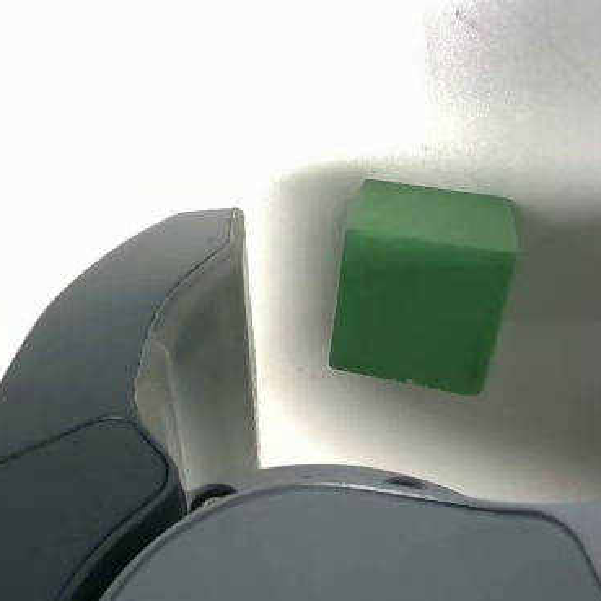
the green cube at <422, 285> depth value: 6 inches
